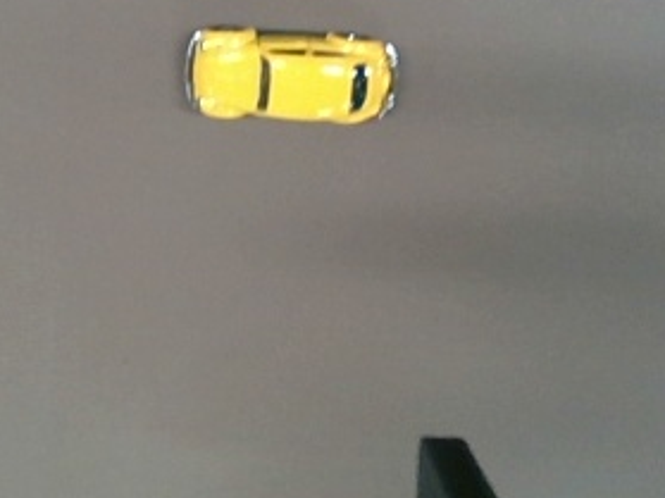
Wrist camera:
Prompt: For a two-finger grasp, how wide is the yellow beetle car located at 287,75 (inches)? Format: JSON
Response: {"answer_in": 1.8}

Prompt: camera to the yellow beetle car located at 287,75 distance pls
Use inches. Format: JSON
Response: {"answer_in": 18.7}

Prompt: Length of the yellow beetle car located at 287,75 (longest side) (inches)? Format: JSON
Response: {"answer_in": 4.4}

